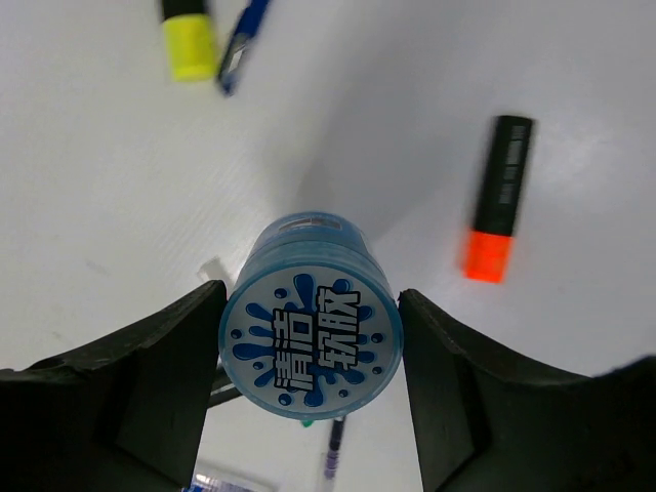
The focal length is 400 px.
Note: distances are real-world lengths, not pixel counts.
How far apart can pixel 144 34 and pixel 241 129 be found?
0.080m

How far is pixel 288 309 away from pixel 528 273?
21.1 centimetres

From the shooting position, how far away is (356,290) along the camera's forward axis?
126 mm

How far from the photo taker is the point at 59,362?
7.6 cm

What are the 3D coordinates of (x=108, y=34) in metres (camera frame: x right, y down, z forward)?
(-0.134, -0.131, 0.242)

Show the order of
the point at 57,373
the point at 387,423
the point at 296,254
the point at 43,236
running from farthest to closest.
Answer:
1. the point at 387,423
2. the point at 43,236
3. the point at 296,254
4. the point at 57,373

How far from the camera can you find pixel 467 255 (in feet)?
0.872

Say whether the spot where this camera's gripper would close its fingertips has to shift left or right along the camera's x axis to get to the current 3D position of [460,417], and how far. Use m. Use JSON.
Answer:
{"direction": "right", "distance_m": 0.032}

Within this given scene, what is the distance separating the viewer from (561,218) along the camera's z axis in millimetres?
267

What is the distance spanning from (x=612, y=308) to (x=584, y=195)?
0.281 feet

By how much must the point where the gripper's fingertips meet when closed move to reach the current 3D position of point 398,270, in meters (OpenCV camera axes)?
(0.054, -0.003, 0.128)

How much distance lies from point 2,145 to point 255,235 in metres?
0.173

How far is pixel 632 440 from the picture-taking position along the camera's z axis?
3.9cm

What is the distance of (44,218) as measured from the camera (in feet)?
0.887

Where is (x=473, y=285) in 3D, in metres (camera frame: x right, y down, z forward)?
(0.101, 0.025, 0.279)

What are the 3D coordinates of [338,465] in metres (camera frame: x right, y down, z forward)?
(0.008, 0.171, 0.316)

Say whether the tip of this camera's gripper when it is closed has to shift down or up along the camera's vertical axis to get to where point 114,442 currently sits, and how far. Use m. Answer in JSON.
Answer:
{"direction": "down", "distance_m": 0.018}

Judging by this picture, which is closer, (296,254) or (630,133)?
(296,254)

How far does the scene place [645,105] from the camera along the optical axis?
9.81 inches

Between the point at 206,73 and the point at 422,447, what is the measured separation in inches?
8.86

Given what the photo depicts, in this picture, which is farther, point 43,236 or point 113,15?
point 43,236

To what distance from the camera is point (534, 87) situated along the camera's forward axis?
24.7 centimetres

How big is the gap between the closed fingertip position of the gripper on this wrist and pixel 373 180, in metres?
0.134

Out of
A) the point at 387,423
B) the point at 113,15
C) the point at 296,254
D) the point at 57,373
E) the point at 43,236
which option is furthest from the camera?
the point at 387,423

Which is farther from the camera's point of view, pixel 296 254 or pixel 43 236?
pixel 43 236

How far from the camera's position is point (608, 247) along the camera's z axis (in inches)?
10.69

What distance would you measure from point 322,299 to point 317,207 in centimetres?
14.6
